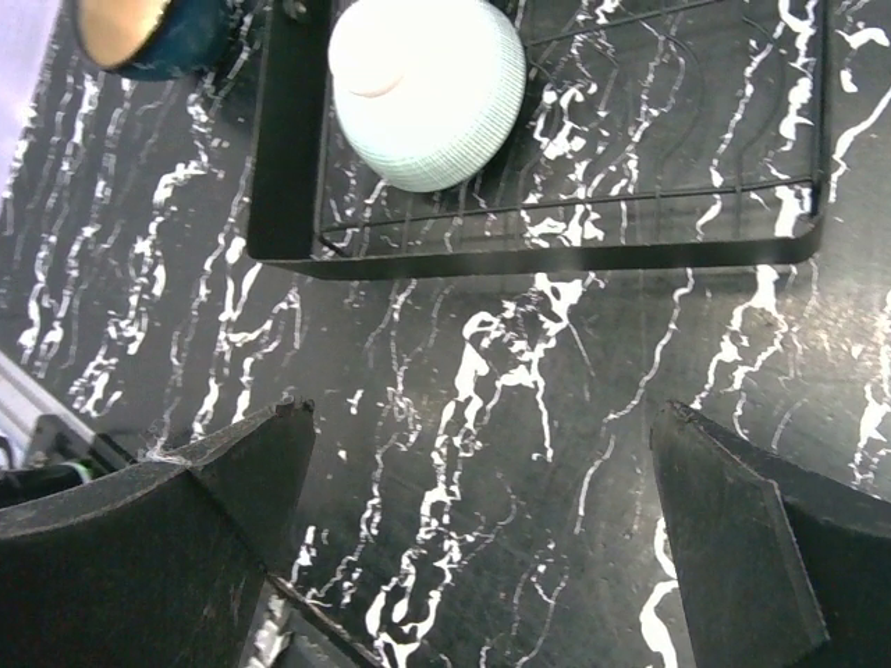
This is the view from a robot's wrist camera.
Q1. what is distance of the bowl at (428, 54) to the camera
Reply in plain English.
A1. Somewhere near 285 mm.

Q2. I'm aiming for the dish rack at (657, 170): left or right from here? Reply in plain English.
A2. Should be right.

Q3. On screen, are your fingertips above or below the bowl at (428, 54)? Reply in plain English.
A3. The fingertips appear below the bowl at (428, 54) in the shot.

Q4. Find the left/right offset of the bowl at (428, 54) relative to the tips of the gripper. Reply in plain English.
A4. About 28 mm left, I think.

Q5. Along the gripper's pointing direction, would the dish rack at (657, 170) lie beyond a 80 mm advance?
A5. Yes.

